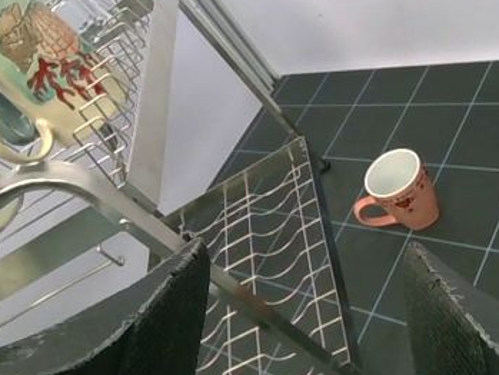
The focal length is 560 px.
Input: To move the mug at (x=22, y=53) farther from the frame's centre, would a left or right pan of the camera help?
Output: right
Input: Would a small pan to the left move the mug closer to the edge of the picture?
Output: no
